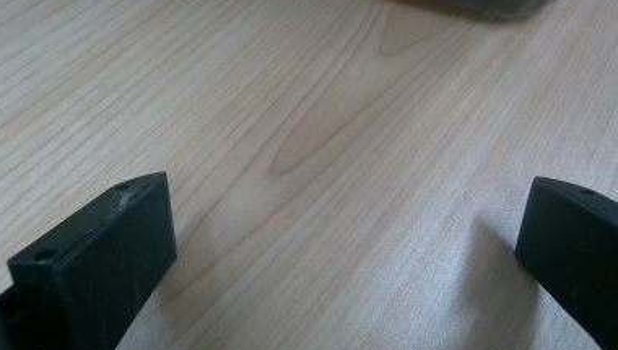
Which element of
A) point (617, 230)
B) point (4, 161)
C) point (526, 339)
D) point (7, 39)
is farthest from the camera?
point (7, 39)

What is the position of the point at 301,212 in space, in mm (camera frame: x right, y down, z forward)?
(-2, 11, 101)

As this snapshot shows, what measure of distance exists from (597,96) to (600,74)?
1.1 cm

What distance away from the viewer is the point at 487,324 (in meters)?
0.089

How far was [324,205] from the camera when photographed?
10.2 centimetres

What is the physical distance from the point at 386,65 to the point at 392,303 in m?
0.080

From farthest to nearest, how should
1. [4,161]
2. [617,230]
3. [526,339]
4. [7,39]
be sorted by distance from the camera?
[7,39] > [4,161] > [526,339] > [617,230]

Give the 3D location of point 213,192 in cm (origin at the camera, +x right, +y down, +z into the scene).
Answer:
(-2.8, 0.5, 10.4)

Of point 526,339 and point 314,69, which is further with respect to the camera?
point 314,69

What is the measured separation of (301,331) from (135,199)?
50 mm

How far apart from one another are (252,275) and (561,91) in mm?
119

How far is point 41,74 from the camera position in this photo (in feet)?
0.402

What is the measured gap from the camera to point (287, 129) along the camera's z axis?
11.3cm

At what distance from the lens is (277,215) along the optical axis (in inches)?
3.97

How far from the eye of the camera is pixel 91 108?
116mm

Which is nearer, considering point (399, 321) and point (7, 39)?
point (399, 321)

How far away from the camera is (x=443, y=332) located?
8.8 cm

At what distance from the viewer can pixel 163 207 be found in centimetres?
7.9

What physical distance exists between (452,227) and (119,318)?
3.32 inches

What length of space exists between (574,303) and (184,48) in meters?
0.135

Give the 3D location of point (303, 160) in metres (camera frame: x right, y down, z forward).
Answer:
(-0.002, -0.004, 0.108)

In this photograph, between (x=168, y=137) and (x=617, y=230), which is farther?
(x=168, y=137)

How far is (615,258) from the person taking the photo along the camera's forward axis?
6.2 cm
